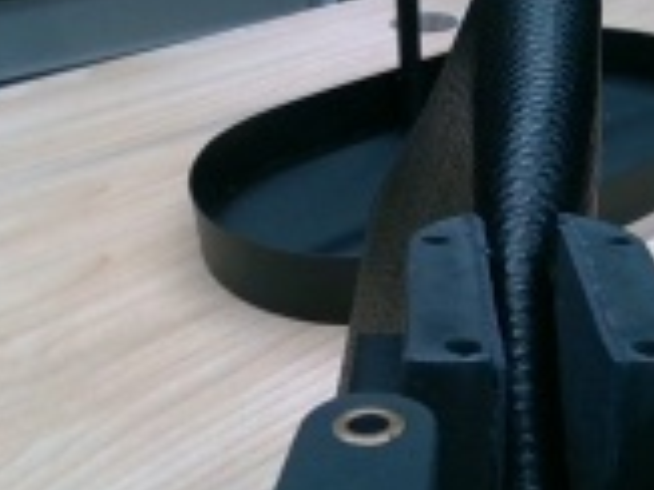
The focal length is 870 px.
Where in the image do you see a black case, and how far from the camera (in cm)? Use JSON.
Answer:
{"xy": [539, 102], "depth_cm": 14.9}

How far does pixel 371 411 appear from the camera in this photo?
73mm

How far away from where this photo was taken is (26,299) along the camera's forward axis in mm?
362

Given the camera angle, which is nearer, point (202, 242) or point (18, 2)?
point (202, 242)

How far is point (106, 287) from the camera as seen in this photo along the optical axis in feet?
1.197

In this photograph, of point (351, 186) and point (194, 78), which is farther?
point (194, 78)

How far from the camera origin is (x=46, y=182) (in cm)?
44.9

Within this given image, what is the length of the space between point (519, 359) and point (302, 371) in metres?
0.213

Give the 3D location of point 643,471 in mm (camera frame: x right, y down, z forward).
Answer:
(29, 21, 76)

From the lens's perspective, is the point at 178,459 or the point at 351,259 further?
the point at 351,259

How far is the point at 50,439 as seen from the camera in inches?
11.45

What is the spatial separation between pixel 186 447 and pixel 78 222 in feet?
0.539

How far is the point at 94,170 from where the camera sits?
0.457 metres

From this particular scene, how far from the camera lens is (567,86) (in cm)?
15.4

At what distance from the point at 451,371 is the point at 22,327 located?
11.67 inches

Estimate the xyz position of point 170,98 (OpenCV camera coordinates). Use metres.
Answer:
(-0.091, -0.087, 0.535)

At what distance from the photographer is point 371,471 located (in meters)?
0.066
